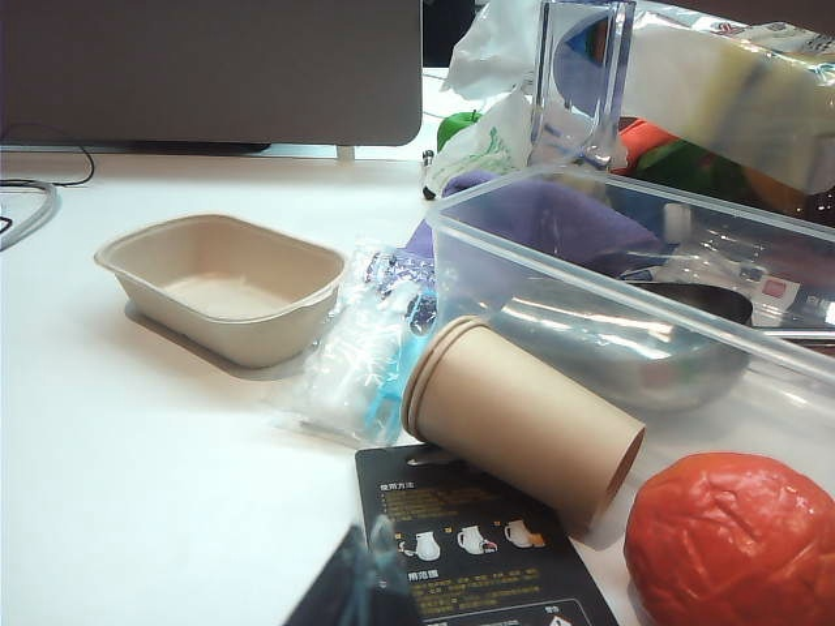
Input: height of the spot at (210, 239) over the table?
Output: 1.2 in
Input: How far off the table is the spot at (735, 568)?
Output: 2.3 in
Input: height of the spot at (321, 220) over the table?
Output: 0.0 in
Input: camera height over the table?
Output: 9.1 in
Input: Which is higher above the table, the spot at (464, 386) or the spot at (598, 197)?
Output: the spot at (598, 197)
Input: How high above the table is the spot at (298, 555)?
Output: 0.0 in
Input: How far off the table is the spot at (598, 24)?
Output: 7.4 in
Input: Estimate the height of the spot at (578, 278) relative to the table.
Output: 4.0 in
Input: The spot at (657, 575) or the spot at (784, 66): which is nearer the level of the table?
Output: the spot at (657, 575)
